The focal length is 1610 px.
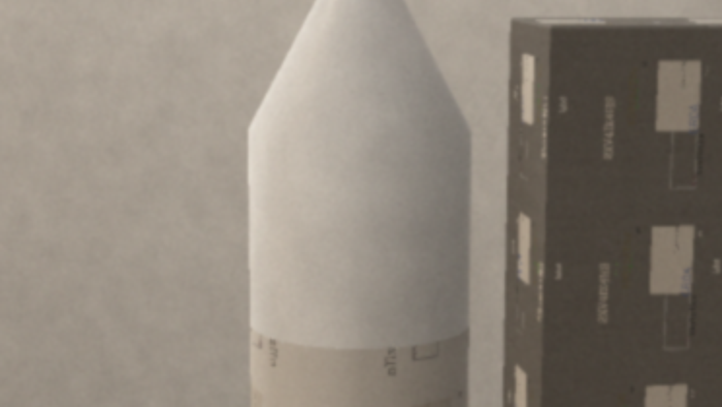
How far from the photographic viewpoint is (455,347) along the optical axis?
0.624m

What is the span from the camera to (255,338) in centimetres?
63.2

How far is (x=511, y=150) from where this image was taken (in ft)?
1.916

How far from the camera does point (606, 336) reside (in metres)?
0.548

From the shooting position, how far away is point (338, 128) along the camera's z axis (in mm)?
593

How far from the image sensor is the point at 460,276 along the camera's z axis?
0.623 m

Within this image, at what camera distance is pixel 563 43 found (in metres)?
0.529
